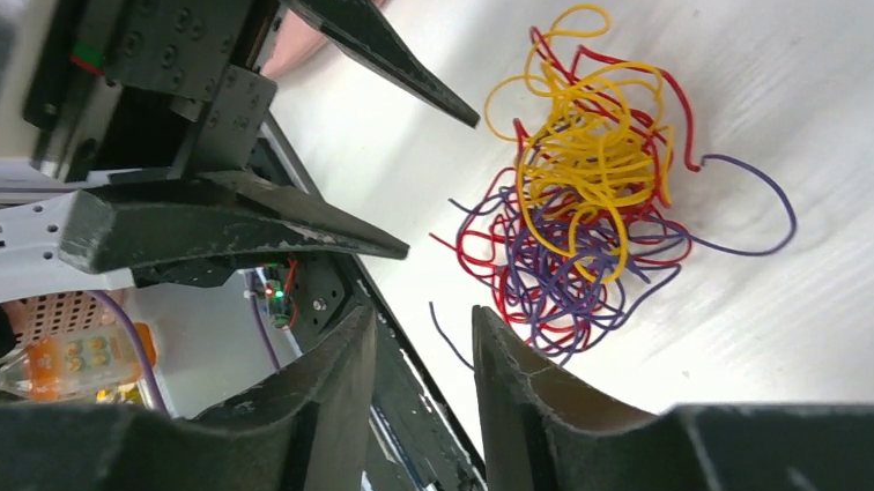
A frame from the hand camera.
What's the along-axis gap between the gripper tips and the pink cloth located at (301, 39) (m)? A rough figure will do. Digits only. 0.29
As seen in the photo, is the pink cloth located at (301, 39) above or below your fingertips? above
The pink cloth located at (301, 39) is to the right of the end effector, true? no
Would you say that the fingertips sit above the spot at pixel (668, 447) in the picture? yes
